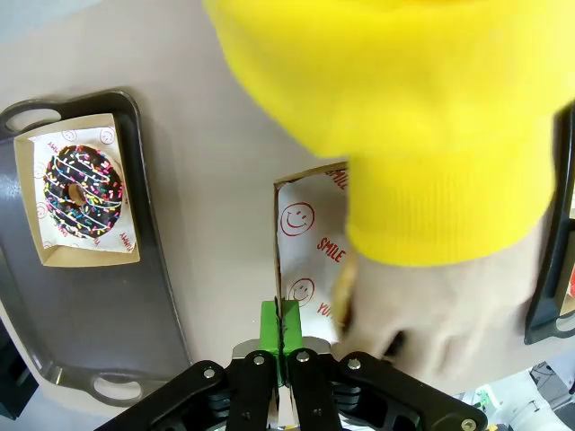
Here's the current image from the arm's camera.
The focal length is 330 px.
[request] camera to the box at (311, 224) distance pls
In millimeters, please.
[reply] 156 millimeters
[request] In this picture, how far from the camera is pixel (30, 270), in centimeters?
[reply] 33.0 centimeters
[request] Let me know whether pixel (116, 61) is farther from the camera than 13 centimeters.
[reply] Yes
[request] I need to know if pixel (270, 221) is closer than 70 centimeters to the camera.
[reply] Yes
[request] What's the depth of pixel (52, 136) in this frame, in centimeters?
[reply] 25.8 centimeters
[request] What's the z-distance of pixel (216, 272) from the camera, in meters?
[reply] 0.343 meters
